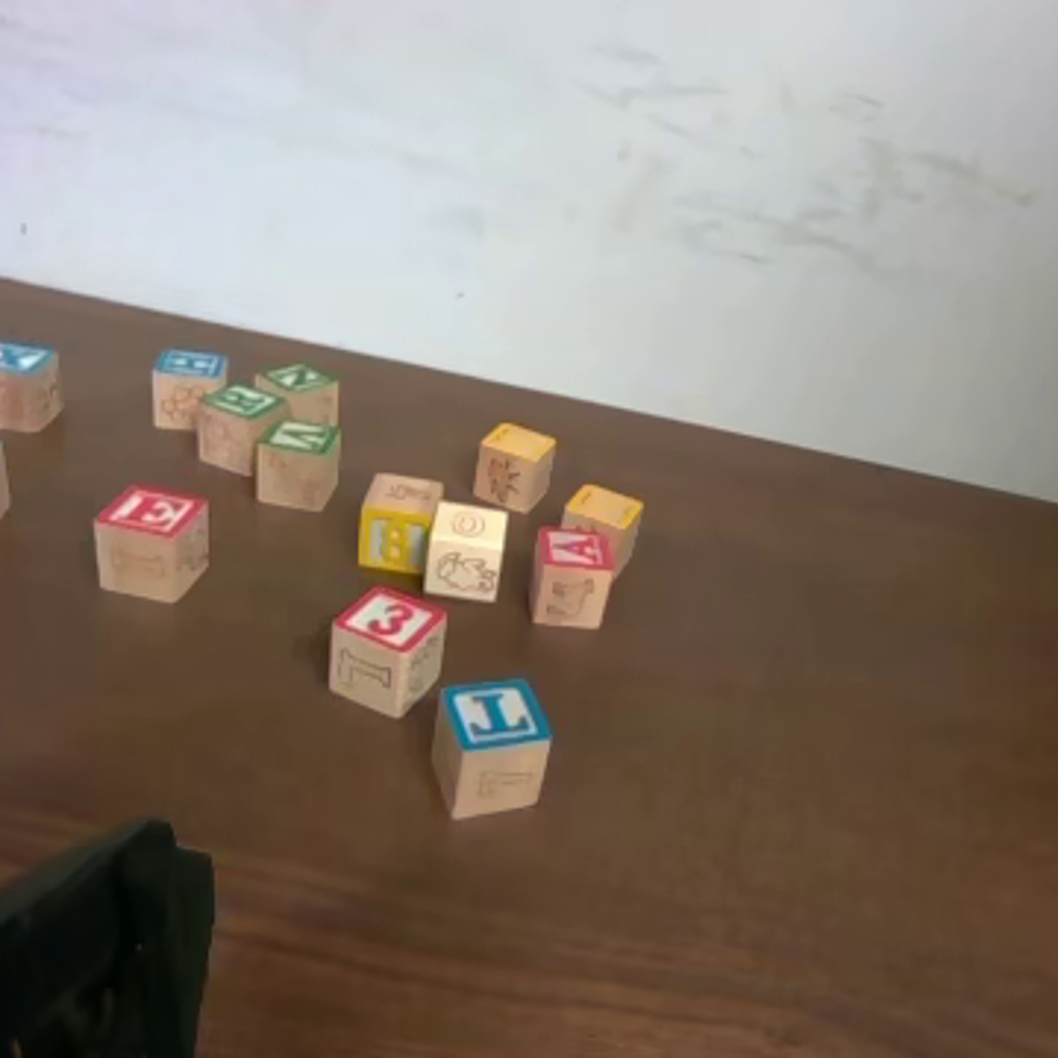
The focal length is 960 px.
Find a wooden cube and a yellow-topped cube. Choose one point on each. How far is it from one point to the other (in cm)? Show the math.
Wooden cube: at (492, 750), depth ≈ 29.8 cm
Yellow-topped cube: at (401, 501), depth ≈ 41.0 cm
Difference across the image ≈ 10.0 cm
Depth difference = 41.0 - 29.8 = 11.2 cm
Total distance = sqrt(difference across the image^2 + depth difference^2) = sqrt(10.0^2 + 11.2^2) = 15.0 cm
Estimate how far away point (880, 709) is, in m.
0.411
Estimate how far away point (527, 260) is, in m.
0.579
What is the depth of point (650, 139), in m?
0.544
